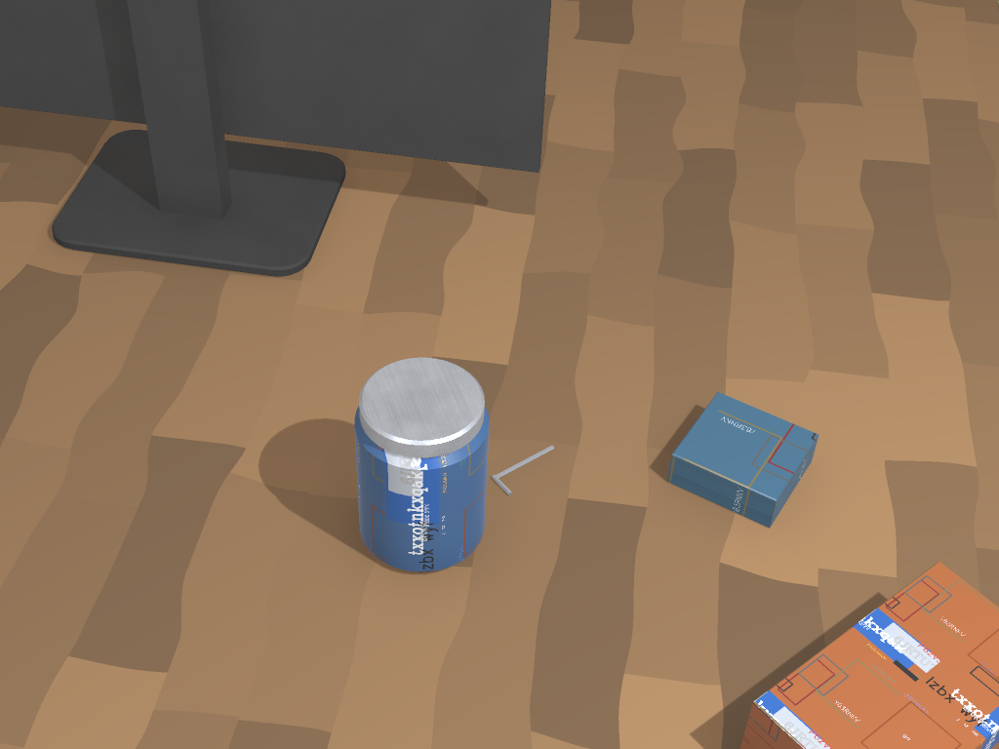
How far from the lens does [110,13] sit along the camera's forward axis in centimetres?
110.8

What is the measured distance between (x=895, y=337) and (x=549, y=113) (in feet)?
1.341

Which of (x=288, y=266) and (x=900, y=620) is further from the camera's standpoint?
(x=288, y=266)

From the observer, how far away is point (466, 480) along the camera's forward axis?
0.891 meters

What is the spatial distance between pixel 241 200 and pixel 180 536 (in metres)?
0.366

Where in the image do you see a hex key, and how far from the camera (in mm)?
(517, 466), 1011 mm

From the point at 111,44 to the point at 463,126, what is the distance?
0.941ft

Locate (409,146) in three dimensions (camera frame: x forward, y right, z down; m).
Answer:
(1.148, -0.073, -0.184)

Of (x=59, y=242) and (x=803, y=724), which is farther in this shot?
(x=59, y=242)

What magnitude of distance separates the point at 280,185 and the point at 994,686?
71.9cm

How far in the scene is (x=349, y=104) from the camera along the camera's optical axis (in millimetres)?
1130

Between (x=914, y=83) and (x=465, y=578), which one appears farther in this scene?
(x=914, y=83)

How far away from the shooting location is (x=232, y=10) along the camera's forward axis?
3.571 ft

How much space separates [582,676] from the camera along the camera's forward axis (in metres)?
0.886

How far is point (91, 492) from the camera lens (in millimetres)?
983

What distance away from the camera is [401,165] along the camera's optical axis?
128.0cm

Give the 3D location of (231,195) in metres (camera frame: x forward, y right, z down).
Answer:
(1.221, -0.230, -0.154)

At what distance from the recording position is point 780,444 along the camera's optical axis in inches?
39.34

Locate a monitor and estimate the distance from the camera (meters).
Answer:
(266, 89), 1.132 meters
